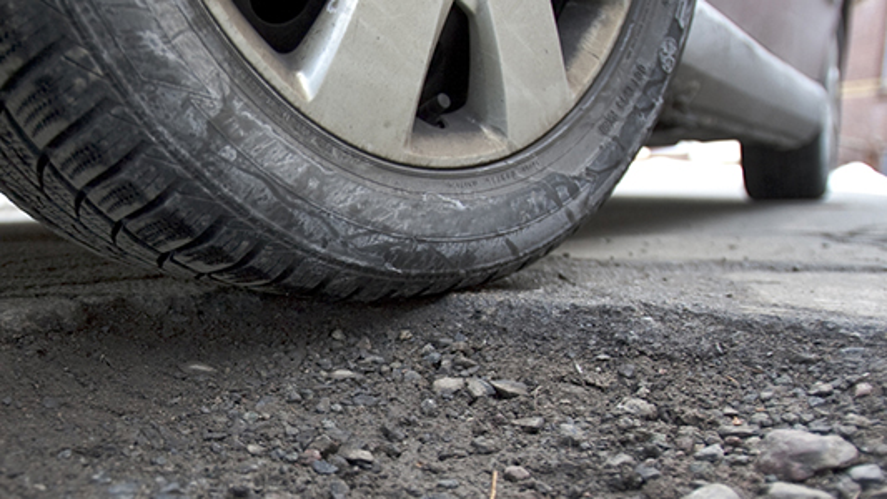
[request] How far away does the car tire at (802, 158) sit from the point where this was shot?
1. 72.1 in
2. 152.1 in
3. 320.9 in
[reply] 1
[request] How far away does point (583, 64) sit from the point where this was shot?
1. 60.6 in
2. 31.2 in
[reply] 2
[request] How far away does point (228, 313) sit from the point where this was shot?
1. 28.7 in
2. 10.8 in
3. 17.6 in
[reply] 1
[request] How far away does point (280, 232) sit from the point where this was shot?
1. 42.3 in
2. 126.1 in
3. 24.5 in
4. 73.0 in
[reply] 3
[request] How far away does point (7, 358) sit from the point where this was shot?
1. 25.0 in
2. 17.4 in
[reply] 1
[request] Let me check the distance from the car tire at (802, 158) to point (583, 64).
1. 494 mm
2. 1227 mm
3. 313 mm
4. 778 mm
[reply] 2
